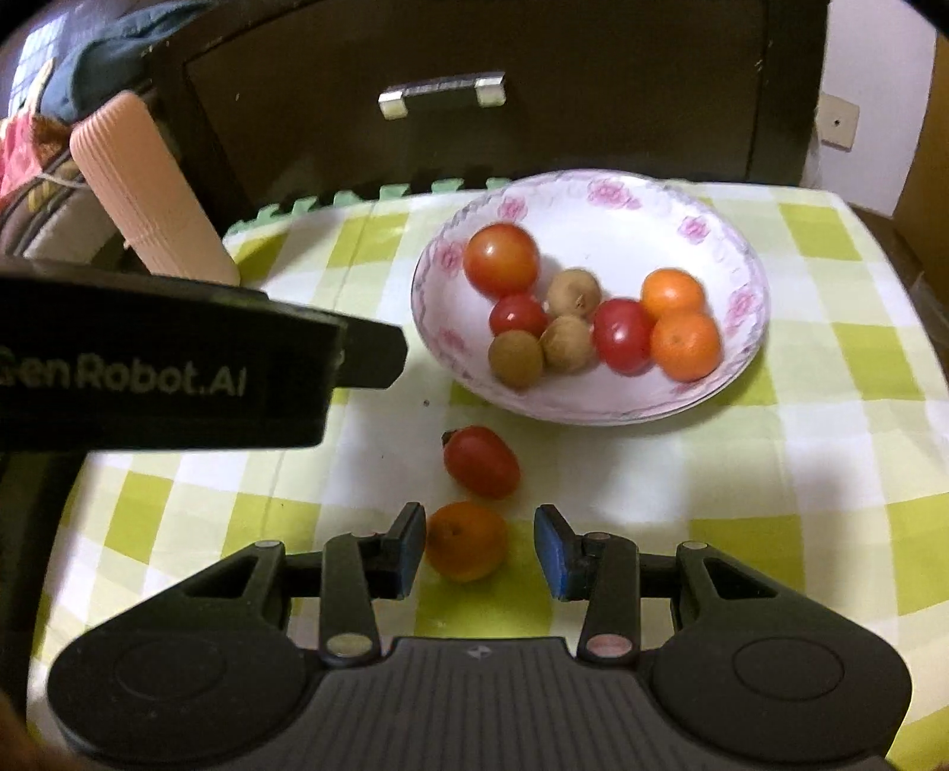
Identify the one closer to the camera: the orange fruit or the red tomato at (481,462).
The orange fruit
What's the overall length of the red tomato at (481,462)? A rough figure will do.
4 cm
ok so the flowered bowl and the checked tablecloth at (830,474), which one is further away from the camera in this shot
The flowered bowl
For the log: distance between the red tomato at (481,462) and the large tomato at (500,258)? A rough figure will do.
10 cm
